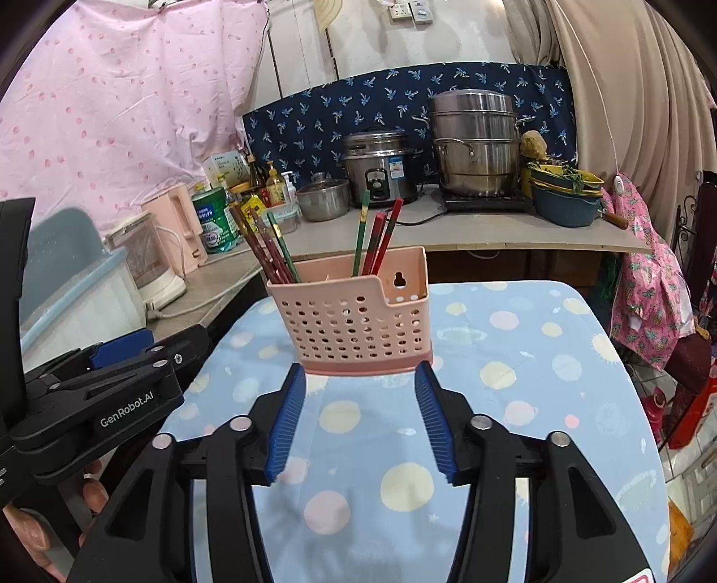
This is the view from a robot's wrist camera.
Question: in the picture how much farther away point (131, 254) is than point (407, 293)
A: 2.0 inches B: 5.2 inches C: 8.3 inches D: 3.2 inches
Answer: C: 8.3 inches

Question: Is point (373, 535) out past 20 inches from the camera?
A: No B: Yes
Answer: A: No

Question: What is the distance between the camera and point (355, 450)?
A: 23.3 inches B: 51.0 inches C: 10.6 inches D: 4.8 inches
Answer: C: 10.6 inches

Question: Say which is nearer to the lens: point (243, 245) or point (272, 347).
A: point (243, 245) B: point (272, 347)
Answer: B: point (272, 347)

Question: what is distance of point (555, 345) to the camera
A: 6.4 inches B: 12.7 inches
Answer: B: 12.7 inches

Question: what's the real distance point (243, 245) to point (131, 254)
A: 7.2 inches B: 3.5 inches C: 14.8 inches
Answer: C: 14.8 inches

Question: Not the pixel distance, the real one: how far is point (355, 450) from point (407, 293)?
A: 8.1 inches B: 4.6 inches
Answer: A: 8.1 inches

